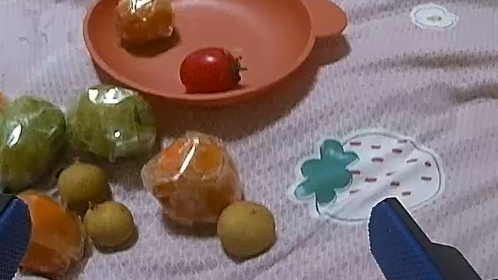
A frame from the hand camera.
- If someone said the red tomato at (209, 71) is to the right of the small tan fruit at (83, 183) in this photo, would they be right?
= yes
- Which is nearer to bumping into the top border of the picture: the small yellow fruit at (247, 229) or the red tomato at (209, 71)?
= the red tomato
- Scanning the picture right to left like Arabic text, which would you reach first, the small tan fruit at (83, 183) or the small yellow fruit at (247, 229)?
= the small yellow fruit
- In standard image coordinates, where y grows downward, which of the red tomato at (209, 71) or the small yellow fruit at (247, 229) has the larger y value?
= the small yellow fruit
